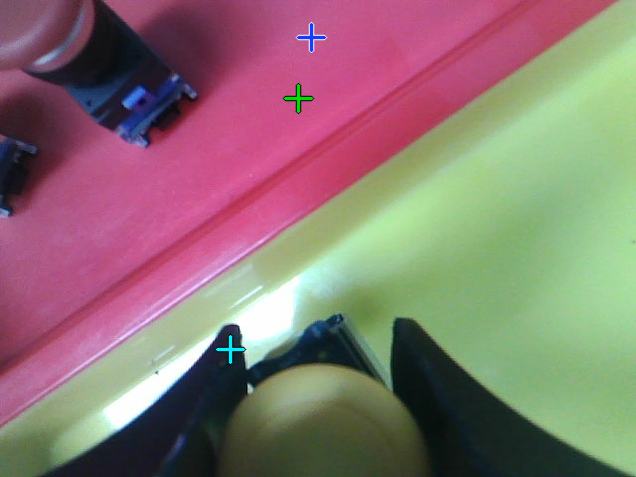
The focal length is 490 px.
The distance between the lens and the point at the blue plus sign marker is 189 mm.
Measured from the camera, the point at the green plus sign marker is 187 mm away.
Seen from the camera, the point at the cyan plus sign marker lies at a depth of 98 mm.
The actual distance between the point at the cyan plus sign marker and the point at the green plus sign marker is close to 116 mm.
